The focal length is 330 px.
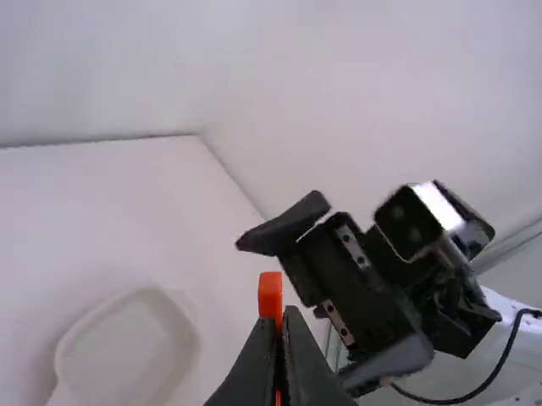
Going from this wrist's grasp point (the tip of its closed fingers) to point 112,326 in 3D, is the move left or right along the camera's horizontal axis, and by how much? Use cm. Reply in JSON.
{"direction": "left", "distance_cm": 21.7}

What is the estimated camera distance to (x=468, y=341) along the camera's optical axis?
318mm

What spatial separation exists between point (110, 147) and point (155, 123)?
0.484ft

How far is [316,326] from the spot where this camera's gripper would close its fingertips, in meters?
0.829

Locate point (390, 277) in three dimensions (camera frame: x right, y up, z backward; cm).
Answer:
(8.3, -5.3, -24.3)

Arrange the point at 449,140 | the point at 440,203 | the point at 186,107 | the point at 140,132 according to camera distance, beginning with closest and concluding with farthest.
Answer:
1. the point at 440,203
2. the point at 140,132
3. the point at 186,107
4. the point at 449,140

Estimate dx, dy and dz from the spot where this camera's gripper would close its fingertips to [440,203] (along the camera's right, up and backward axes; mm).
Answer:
(102, 36, -114)

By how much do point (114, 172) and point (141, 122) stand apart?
0.157m

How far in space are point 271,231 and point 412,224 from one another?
9.1 centimetres

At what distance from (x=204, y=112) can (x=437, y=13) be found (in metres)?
0.651

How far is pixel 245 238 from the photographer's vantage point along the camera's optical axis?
0.206 m

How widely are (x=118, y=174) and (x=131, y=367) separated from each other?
35.7 centimetres

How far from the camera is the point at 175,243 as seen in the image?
0.635 m

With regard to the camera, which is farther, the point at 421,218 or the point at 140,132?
the point at 140,132

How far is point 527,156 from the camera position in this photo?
0.856 m

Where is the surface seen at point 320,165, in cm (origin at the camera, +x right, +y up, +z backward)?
(12.4, 12.0, -97.5)

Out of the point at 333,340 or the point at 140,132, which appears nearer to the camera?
the point at 140,132

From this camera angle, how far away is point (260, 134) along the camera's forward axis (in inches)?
38.96

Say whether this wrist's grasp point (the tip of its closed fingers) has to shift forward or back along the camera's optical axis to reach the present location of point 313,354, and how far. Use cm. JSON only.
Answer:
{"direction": "back", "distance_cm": 2.8}

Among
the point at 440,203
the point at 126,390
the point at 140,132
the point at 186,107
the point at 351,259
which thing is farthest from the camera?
the point at 186,107

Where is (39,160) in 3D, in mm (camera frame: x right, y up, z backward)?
(-366, 71, -501)

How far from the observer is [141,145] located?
2.445 ft

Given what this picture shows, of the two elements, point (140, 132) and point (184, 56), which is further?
point (140, 132)

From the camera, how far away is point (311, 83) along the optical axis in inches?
36.32

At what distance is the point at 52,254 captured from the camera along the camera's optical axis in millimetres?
428

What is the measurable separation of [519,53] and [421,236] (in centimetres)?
87.2

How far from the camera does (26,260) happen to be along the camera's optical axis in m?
0.397
